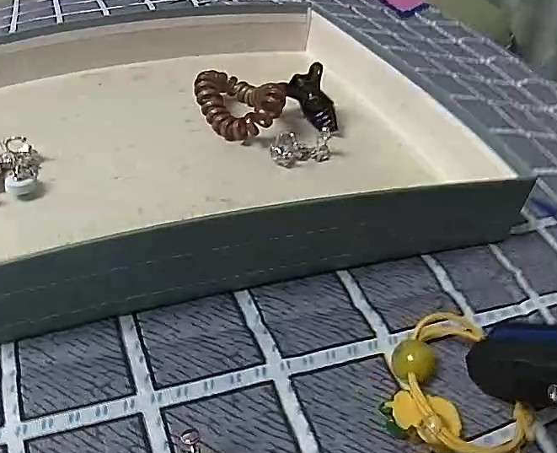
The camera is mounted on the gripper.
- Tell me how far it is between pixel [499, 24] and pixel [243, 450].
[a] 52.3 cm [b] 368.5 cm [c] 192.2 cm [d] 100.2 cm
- d
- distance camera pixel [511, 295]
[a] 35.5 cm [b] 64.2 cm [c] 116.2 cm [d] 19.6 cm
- d
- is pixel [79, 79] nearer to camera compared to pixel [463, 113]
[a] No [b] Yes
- a
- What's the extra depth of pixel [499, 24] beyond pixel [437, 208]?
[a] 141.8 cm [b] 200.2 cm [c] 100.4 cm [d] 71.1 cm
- d
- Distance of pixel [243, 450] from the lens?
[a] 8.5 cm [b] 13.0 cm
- b
